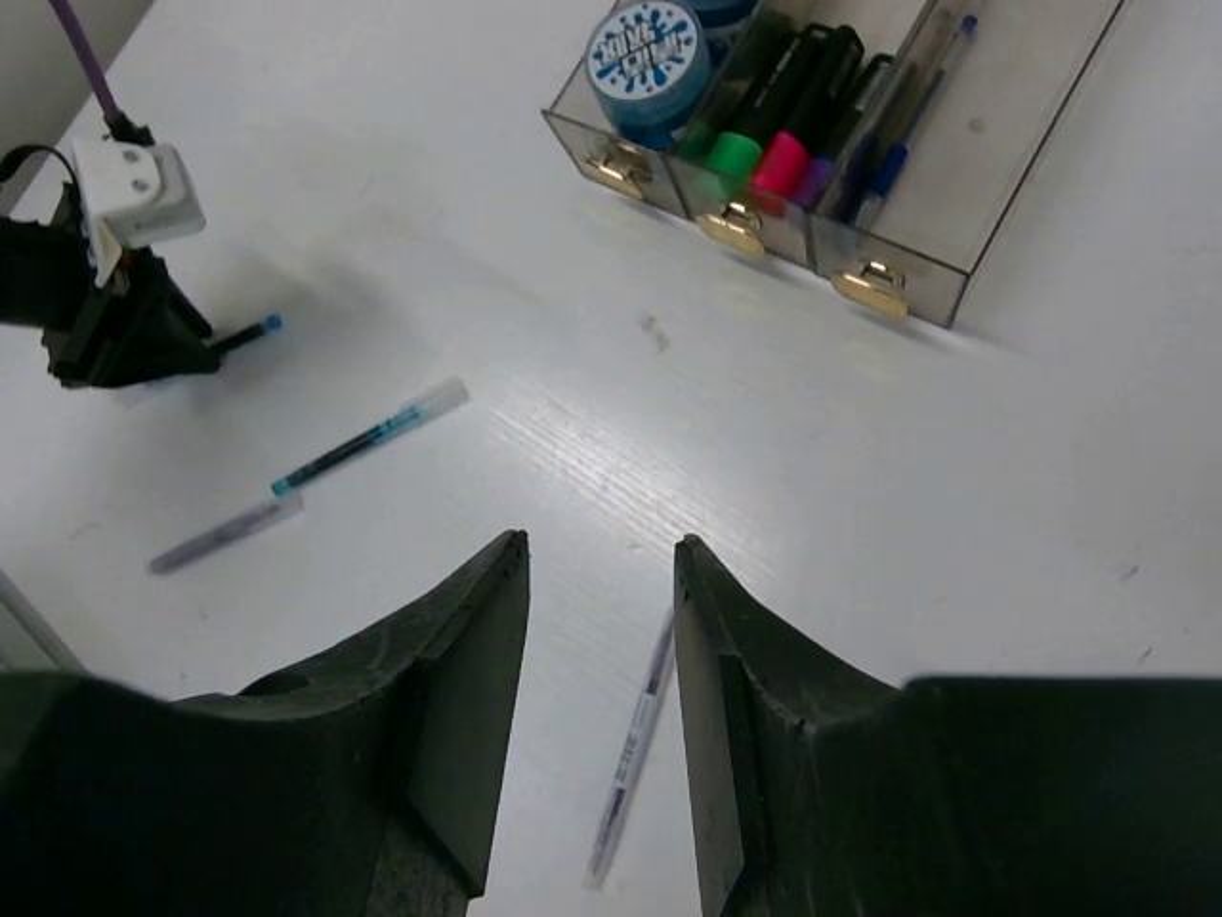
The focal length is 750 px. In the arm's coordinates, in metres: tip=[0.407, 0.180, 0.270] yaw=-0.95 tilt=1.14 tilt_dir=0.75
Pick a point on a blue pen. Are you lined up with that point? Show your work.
Blue pen: pixel (888, 170)
Spot straight below the gripper: (754, 610)
Error right in the picture ≈ 0.084 m
Error up in the picture ≈ 0.229 m
Picture right, in the arm's axes = (cos(yaw), sin(yaw)) = (cos(-0.95), sin(-0.95)) = (0.582, -0.813)
Picture up, in the arm's axes = (-sin(yaw), cos(yaw)) = (0.813, 0.582)
Move = error right · picture right + error up · picture up = 0.084 · (0.582, -0.813) + 0.229 · (0.813, 0.582) = (0.235, 0.065) m
Goal = tip + move = (0.407, 0.180) + (0.235, 0.065) = (0.642, 0.245) m
Length of the move = √(0.235² + 0.065²) = 0.244 m
Lined up (within 0.02 m)? 0.244 ≥ 0.02, so no
